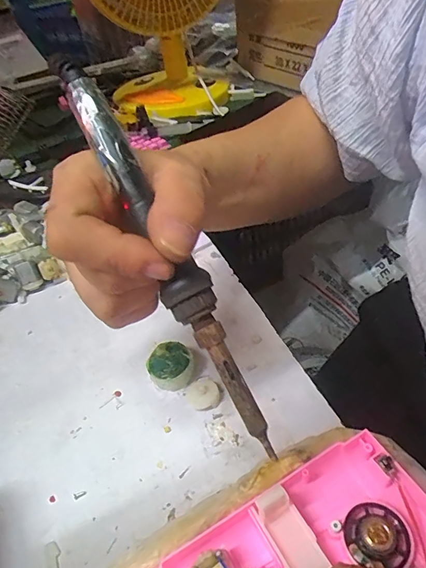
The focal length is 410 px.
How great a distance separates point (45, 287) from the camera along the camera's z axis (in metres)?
0.39

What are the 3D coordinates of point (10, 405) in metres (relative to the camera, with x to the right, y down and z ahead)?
(-0.150, 0.090, 0.306)

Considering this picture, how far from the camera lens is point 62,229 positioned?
15.4 cm

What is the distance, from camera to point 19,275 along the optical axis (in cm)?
38.0

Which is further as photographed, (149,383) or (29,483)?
(149,383)

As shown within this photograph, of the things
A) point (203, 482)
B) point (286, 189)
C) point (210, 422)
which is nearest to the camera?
point (203, 482)

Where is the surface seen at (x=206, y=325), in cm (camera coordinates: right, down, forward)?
(-0.3, 1.7, 17.1)

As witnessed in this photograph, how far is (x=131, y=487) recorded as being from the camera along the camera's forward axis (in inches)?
9.96

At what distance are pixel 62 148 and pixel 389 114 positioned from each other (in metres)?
0.51

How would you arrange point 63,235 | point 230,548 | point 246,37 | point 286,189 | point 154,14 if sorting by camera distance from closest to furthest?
point 63,235 → point 230,548 → point 286,189 → point 154,14 → point 246,37

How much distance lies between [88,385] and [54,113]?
618 mm

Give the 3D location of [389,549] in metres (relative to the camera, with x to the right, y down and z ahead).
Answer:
(0.078, 0.117, 0.182)

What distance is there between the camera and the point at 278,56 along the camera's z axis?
2.123 ft

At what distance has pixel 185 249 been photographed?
0.16 meters

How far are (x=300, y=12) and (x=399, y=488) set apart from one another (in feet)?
1.93

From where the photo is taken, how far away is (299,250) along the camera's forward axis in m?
0.86

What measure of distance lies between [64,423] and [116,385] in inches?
1.70

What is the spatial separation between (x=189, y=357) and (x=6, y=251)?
0.24 meters

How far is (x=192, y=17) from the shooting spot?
579 mm

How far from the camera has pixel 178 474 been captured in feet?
0.84

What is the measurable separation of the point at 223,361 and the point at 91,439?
0.16 meters

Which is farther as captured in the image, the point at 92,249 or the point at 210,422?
the point at 210,422

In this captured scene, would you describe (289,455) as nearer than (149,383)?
Yes
